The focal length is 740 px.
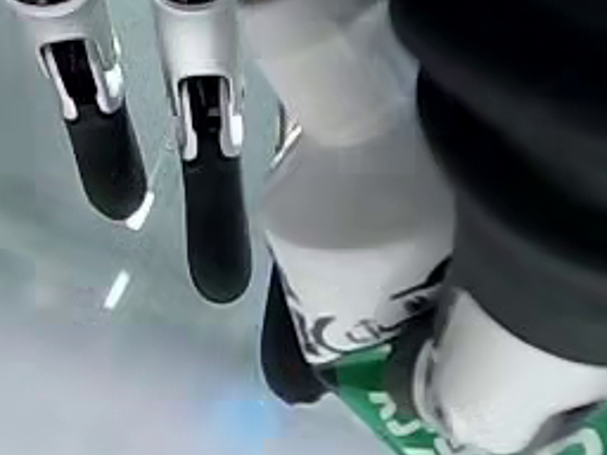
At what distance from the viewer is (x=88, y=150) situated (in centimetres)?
15.5

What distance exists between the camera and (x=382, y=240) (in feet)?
0.30

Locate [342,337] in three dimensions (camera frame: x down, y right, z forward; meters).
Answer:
(0.016, 0.005, 0.107)

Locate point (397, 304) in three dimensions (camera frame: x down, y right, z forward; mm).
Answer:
(10, 12, 100)

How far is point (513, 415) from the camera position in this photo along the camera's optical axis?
0.09 meters

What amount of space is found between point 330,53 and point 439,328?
1.47 inches

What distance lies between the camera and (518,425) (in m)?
0.09

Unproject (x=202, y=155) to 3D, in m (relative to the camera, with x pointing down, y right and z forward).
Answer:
(-0.016, -0.022, 0.161)

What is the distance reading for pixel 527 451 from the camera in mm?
102

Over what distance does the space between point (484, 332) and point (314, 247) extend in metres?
0.03

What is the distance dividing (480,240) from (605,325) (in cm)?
1.4

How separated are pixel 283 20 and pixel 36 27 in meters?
0.08

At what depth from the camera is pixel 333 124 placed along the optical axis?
9.0cm

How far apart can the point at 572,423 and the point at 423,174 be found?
0.125 feet

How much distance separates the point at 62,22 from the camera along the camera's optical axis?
0.14m

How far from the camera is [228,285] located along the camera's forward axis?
0.586 ft

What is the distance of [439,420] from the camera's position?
4.09 inches
